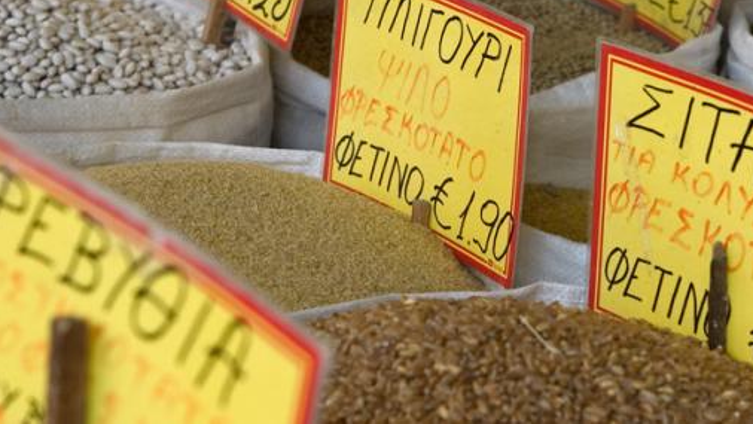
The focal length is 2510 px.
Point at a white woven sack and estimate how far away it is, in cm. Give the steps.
Location: (529, 250)
Edge pixels: (51, 152), (582, 264)
Apparent size = √((582 − 51)² + (264 − 152)²) = 543 px
True size ≈ 38.8 cm
Depth = focal length × true size / apparent size = 2510 × 38.8 / 543 = 179.4 cm
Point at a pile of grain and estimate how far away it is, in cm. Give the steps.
Location: (289, 231)
Edge pixels: (87, 171), (479, 287)
Apparent size = √((479 − 87)² + (287 − 171)²) = 409 px
True size ≈ 28.4 cm
Depth = focal length × true size / apparent size = 2510 × 28.4 / 409 = 174.3 cm
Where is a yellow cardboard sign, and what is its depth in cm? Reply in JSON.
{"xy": [432, 109], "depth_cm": 177.6}
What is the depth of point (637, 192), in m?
1.590
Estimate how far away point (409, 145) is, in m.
1.797
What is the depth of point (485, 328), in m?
1.480
